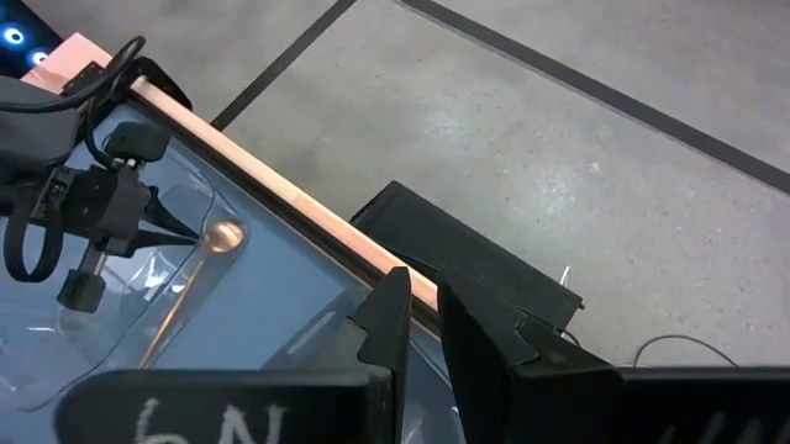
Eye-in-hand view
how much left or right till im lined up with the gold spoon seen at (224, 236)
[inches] 8.6in left
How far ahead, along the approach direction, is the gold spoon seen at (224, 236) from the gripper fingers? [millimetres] around 356mm
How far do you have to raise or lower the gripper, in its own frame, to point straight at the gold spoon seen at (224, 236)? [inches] 5.4in down
